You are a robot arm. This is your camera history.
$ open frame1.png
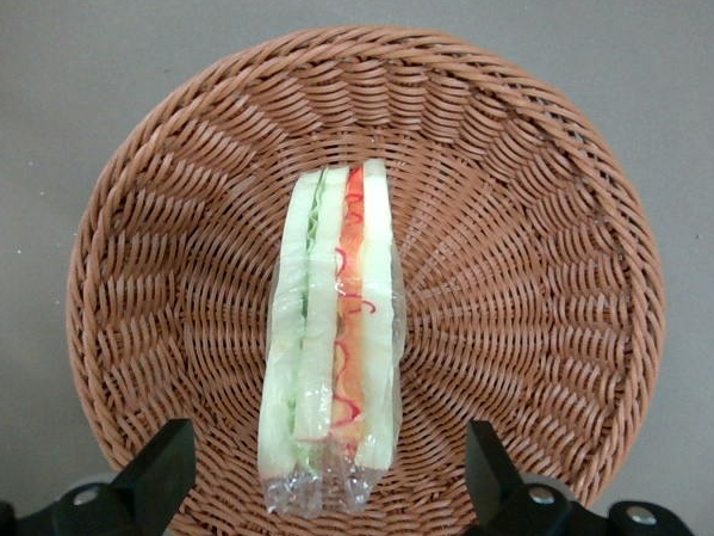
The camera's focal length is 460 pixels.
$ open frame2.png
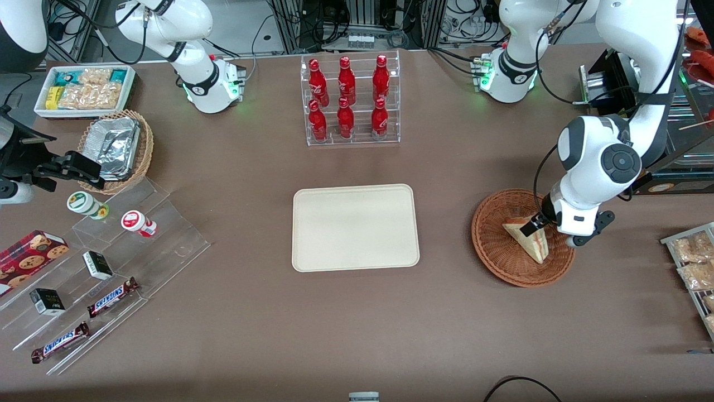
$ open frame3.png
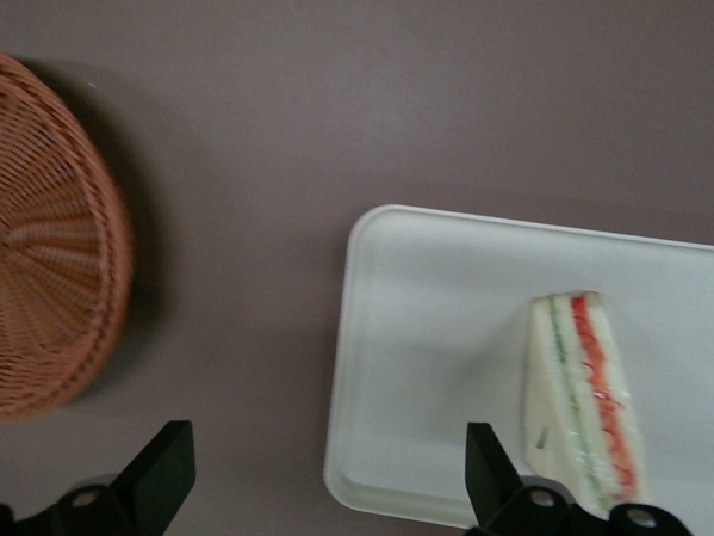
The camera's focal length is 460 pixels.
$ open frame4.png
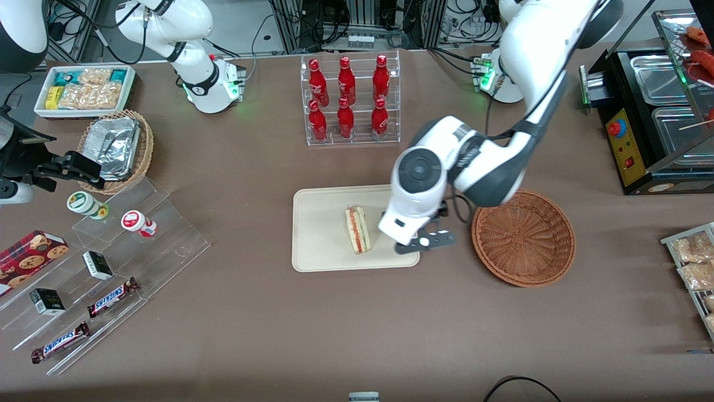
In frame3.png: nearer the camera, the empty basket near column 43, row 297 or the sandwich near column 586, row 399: sandwich
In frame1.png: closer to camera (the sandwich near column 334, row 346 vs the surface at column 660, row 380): sandwich near column 334, row 346
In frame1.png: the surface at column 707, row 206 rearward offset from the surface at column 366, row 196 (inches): 1.8
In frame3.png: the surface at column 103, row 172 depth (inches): 12.3
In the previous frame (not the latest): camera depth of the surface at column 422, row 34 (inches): 12.7
